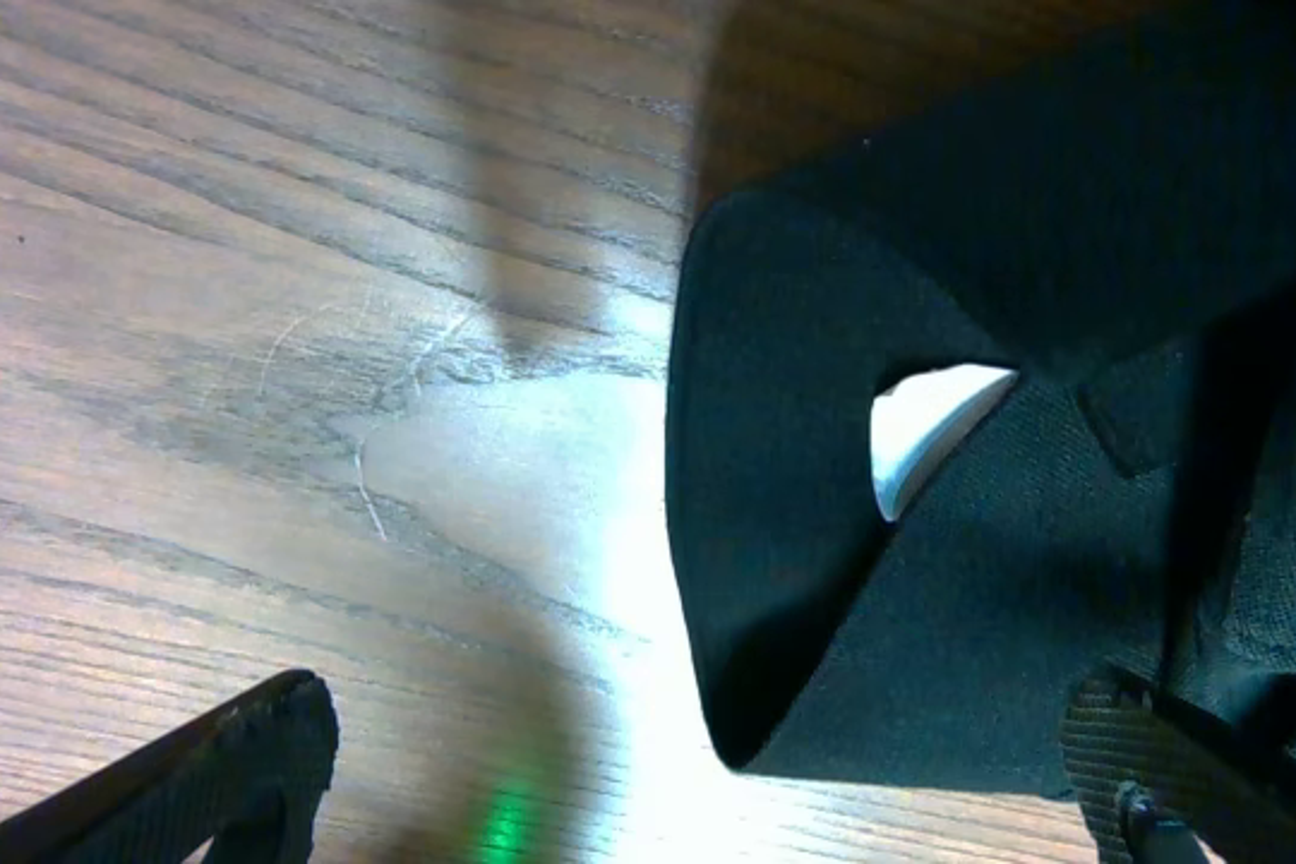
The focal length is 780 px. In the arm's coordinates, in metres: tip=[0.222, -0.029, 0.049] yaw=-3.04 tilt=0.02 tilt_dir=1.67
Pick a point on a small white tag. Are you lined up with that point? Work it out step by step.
Small white tag: at (930, 409)
Going straight down, the gripper lands at: (694, 477)
Error right in the image: about 0.043 m
Error up in the image: about 0.014 m
Image right, in the arm's axes = (cos(yaw), sin(yaw)) = (cos(-3.04), sin(-3.04)) = (-0.995, -0.101)
Image up, in the arm's axes = (-sin(yaw), cos(yaw)) = (0.101, -0.995)
Move = error right * image right + error up * image up = 0.043 * (-0.995, -0.101) + 0.014 * (0.101, -0.995) = (-0.041, -0.018) m
Target = tip + move = (0.222, -0.029) + (-0.041, -0.018) = (0.181, -0.047) m
Distance to move = sqrt((-0.041)^2 + (-0.018)^2) = 0.045 m
Lined up (within 0.02 m)? 0.045 >= 0.02, so no
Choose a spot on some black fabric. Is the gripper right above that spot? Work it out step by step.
Black fabric: at (1155, 229)
Going straight down, the gripper lands at: (694, 477)
Error right in the image: about 0.064 m
Error up in the image: about 0.050 m
Image right, in the arm's axes = (cos(yaw), sin(yaw)) = (cos(-3.04), sin(-3.04)) = (-0.995, -0.101)
Image up, in the arm's axes = (-sin(yaw), cos(yaw)) = (0.101, -0.995)
Move = error right * image right + error up * image up = 0.064 * (-0.995, -0.101) + 0.050 * (0.101, -0.995) = (-0.059, -0.056) m
Target = tip + move = (0.222, -0.029) + (-0.059, -0.056) = (0.163, -0.085) m
Distance to move = sqrt((-0.059)^2 + (-0.056)^2) = 0.081 m
Lined up (within 0.02 m)? 0.081 >= 0.02, so no
